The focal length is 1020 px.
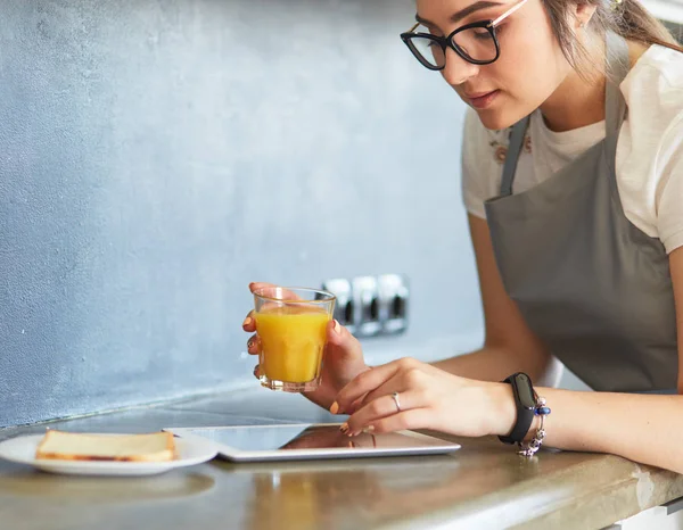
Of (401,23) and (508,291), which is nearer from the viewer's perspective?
(508,291)

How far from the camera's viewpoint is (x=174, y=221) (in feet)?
5.72

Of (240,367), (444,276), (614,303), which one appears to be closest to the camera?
(614,303)

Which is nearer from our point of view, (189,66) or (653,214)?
(653,214)

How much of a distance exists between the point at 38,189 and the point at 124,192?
0.17m

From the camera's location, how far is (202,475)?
114 cm

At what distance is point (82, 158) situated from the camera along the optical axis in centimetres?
157

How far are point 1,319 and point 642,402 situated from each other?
905 millimetres

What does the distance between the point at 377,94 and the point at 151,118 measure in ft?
2.20

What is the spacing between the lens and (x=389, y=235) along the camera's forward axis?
2.28 meters

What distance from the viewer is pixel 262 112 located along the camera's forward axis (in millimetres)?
1926

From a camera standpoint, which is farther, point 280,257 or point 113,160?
point 280,257

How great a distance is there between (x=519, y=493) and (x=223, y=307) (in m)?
0.85

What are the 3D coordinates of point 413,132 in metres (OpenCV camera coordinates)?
(0.16, -0.30, 2.33)

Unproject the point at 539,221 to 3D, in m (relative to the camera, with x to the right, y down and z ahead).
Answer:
(0.33, -0.07, 1.70)

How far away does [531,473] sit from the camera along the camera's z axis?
1.21m

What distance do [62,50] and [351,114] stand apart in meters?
0.76

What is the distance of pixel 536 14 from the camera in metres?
1.41

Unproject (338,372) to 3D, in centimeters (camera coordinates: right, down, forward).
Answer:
(0, 16, 151)

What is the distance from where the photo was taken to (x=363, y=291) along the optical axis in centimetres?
219

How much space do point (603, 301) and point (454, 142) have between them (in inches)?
36.8

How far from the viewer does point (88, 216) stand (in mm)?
1589

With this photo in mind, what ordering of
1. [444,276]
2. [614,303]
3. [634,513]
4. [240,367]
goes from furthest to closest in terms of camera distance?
1. [444,276]
2. [240,367]
3. [614,303]
4. [634,513]
